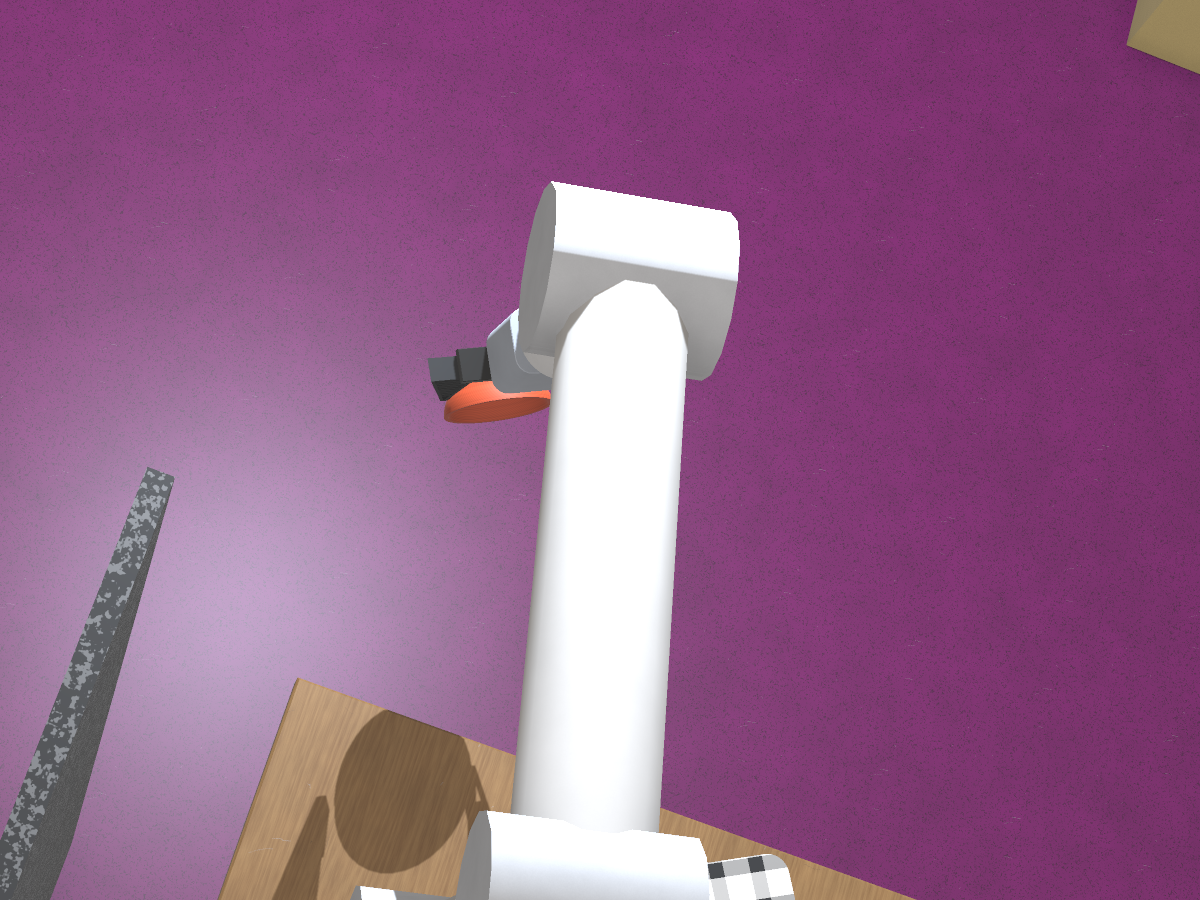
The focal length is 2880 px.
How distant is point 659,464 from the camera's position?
170.0 centimetres

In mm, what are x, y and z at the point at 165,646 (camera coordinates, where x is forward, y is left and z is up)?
(3042, 460, -208)

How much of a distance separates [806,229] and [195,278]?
72.7 cm

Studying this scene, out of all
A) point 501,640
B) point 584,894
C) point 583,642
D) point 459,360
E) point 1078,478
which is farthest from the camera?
point 1078,478

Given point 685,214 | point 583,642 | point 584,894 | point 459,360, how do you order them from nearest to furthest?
point 584,894 < point 583,642 < point 685,214 < point 459,360

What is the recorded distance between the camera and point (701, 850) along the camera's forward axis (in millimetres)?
1538

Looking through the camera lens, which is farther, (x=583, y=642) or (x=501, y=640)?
(x=501, y=640)

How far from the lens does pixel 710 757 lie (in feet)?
10.30

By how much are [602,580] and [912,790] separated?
5.300 ft

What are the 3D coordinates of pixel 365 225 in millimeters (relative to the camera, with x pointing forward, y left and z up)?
(3272, 267, 255)

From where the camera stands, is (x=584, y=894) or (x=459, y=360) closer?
(x=584, y=894)

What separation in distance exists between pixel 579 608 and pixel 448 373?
16.22 inches

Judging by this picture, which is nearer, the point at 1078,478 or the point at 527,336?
the point at 527,336

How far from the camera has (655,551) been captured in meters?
1.66

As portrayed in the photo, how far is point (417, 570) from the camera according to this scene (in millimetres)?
3138

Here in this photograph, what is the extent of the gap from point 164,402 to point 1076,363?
108.2 centimetres

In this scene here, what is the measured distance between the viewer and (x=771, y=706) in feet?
10.43

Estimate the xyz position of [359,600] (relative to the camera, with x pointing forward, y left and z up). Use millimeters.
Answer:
(3110, 260, -163)

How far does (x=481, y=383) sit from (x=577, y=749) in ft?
1.83

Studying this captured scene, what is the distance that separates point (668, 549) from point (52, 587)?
1496 millimetres

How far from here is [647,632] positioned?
1.62 meters

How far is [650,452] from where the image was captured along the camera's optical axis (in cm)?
169.9

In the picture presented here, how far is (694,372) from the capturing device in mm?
1816
